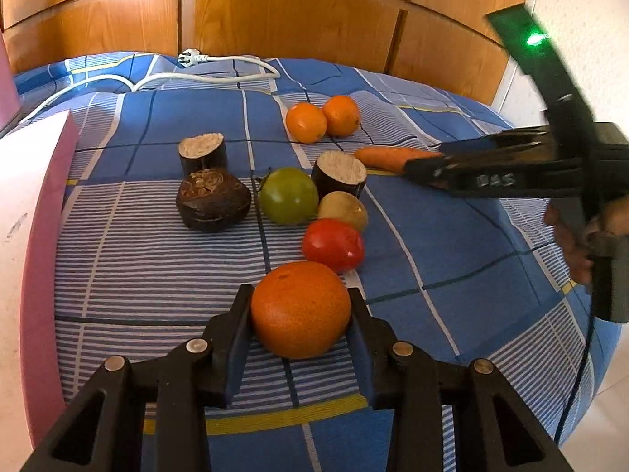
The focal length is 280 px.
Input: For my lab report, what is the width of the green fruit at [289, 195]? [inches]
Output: 1.3
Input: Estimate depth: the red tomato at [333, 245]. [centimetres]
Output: 13.0
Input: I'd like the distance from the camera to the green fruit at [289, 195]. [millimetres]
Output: 145
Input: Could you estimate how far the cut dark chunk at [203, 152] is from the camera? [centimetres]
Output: 16.5
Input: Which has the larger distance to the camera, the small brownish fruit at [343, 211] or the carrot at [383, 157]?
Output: carrot
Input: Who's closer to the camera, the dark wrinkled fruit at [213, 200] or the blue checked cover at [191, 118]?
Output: dark wrinkled fruit
